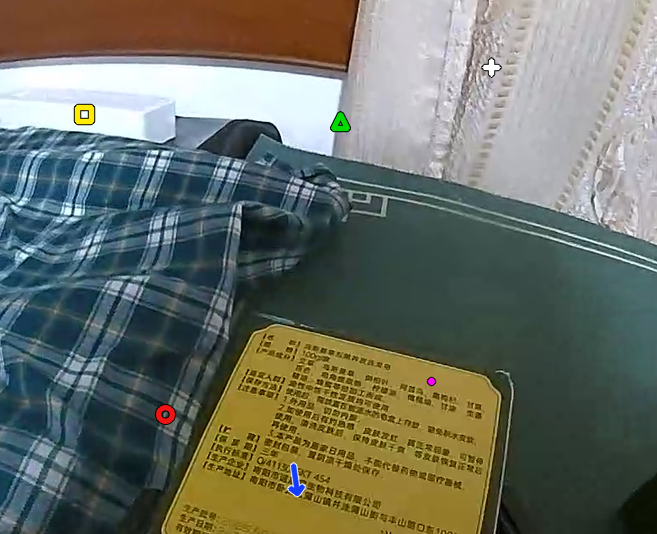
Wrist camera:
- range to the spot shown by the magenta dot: 109 mm
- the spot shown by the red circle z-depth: 155 mm
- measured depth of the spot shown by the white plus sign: 323 mm
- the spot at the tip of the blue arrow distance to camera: 89 mm
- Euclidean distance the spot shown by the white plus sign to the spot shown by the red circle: 297 mm
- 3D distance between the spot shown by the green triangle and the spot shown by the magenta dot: 297 mm
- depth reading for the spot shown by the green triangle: 374 mm
